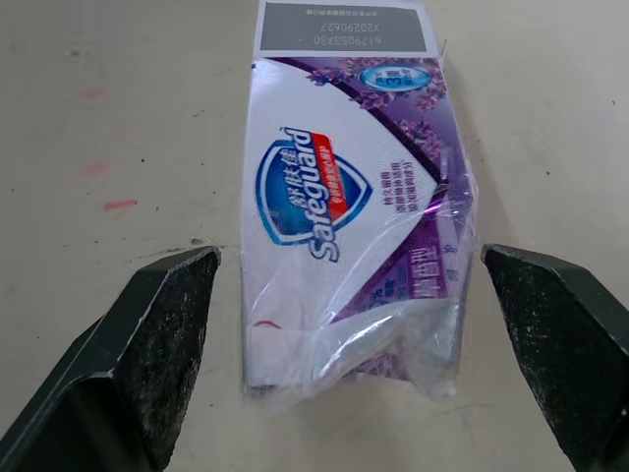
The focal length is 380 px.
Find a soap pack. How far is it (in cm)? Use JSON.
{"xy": [345, 226], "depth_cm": 9.2}
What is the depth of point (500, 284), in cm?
9.5
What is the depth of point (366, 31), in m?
0.126
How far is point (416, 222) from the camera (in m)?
0.093
